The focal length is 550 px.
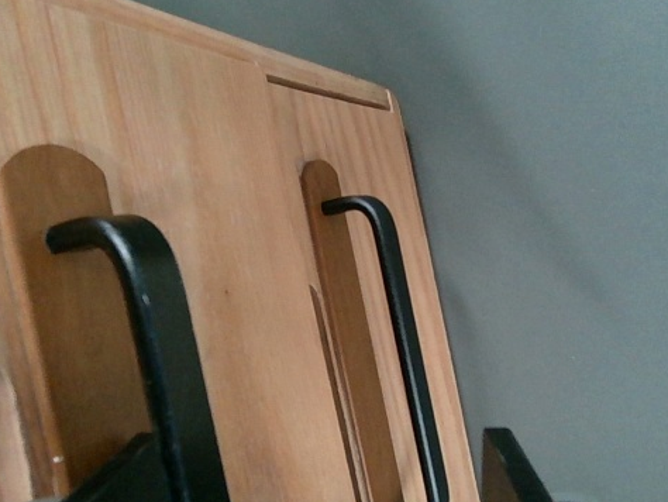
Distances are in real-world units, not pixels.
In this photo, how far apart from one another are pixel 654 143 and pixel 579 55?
0.07 metres

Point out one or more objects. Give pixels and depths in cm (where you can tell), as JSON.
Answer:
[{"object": "thinner-looking black handle", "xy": [407, 364], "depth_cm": 24.9}, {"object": "black wire handle", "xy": [161, 350]}]

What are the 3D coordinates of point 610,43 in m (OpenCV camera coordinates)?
(0.160, -0.120, 0.306)

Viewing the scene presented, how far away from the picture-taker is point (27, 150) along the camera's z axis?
144 millimetres

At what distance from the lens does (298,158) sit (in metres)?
0.26

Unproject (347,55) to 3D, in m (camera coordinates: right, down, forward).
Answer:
(0.010, -0.141, 0.392)

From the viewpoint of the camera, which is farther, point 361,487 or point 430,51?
point 430,51

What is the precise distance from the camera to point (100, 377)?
0.14 m

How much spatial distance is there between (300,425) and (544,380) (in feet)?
0.67

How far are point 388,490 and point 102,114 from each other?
206mm

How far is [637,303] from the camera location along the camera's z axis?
31.3cm

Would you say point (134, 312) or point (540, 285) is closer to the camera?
point (134, 312)

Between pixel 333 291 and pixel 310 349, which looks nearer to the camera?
pixel 310 349

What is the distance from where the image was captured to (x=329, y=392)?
0.23 m

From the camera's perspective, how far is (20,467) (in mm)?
127

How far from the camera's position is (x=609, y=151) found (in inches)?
12.29

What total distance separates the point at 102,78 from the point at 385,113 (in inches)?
8.62

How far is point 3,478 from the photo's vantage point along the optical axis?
4.90 inches
